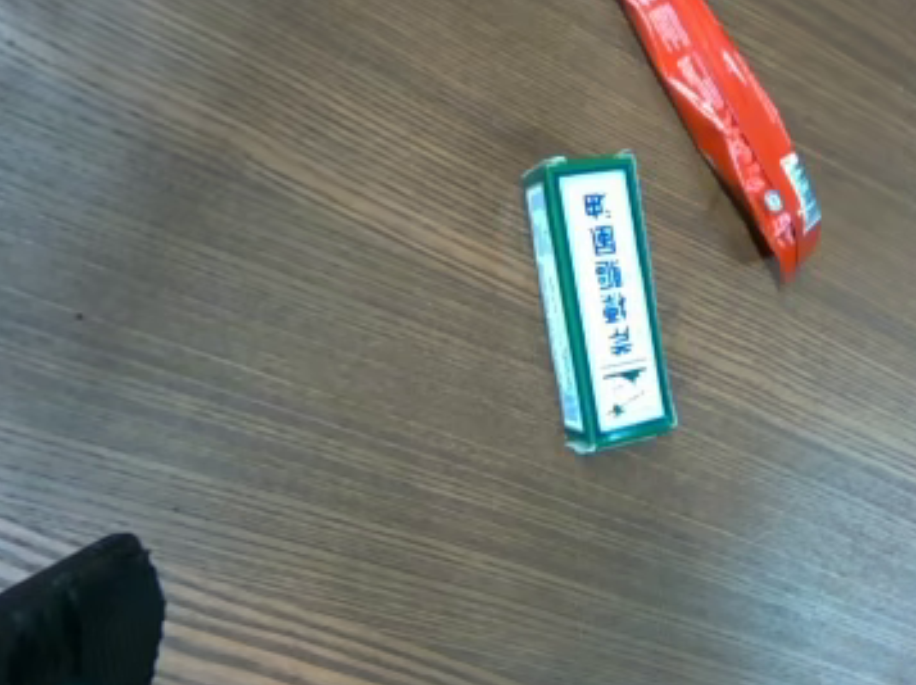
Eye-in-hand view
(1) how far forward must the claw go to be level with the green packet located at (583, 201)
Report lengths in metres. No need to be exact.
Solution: 0.18 metres.
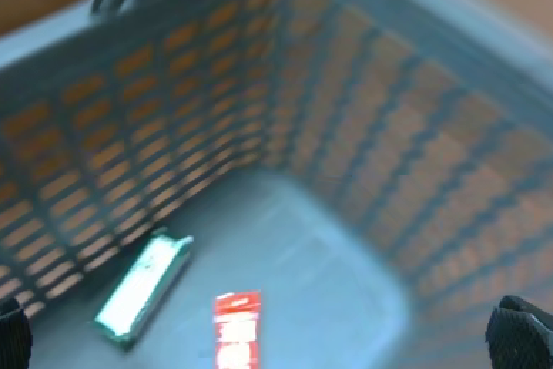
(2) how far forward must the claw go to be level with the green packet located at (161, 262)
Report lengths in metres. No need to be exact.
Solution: 0.26 metres.
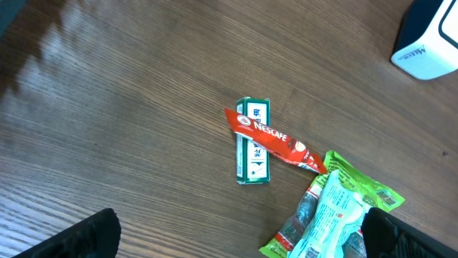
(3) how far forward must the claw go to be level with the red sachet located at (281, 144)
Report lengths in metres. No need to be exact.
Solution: 0.18 metres.
